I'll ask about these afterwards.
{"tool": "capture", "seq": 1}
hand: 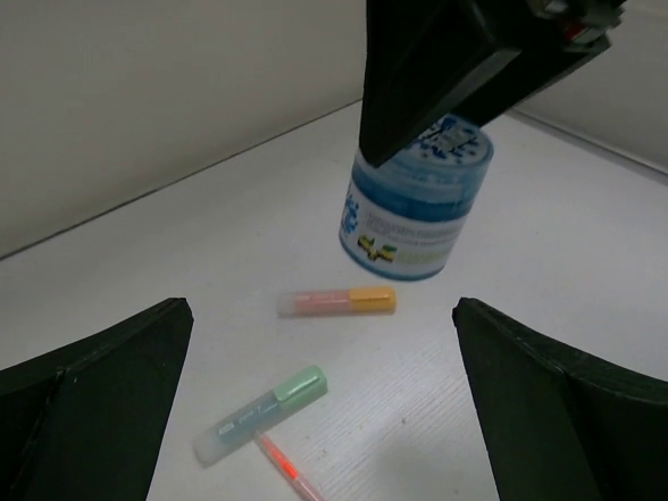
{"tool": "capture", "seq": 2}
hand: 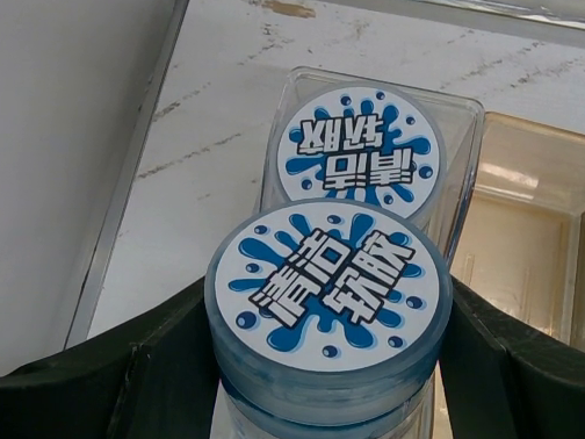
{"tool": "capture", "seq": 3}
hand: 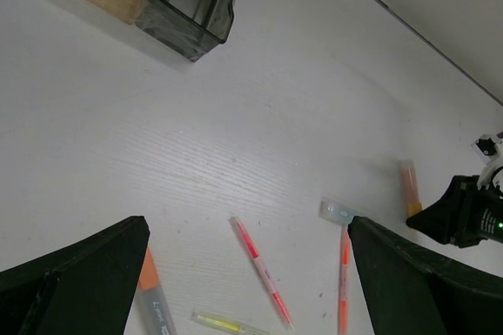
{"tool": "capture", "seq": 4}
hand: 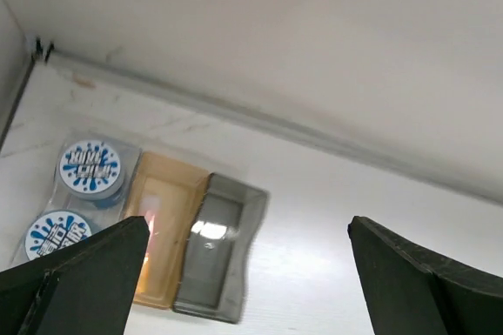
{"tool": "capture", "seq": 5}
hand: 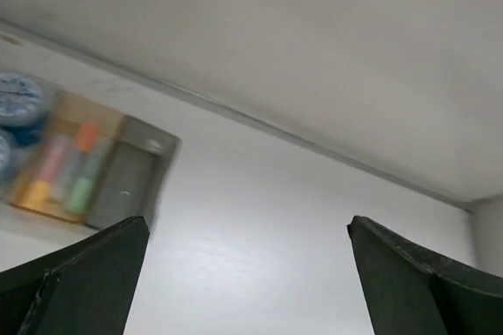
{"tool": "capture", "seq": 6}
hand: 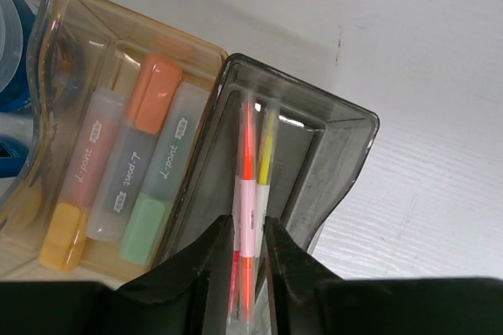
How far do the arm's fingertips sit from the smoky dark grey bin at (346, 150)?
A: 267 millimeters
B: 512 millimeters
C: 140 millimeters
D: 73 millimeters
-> D
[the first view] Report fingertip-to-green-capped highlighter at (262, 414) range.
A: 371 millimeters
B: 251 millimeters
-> B
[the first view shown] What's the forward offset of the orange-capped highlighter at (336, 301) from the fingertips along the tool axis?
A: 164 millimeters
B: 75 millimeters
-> A
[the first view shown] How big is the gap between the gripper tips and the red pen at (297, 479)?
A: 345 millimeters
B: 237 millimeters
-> B
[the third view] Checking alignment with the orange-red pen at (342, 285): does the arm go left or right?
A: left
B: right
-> B
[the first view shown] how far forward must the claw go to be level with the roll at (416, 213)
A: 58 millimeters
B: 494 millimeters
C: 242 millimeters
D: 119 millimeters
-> A
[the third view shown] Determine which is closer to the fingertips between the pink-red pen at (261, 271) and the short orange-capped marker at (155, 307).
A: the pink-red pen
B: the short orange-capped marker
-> B
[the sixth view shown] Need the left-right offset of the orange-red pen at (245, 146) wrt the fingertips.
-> left by 4 millimeters
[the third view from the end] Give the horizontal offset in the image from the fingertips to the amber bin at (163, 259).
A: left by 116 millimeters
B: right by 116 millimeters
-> A
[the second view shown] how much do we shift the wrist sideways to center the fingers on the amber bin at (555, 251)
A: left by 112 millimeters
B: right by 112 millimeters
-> B
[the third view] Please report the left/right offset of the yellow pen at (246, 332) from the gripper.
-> left by 11 millimeters
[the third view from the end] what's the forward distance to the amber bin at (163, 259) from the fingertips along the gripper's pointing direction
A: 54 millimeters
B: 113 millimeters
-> B
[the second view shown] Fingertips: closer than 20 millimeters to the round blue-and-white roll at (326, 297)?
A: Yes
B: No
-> B
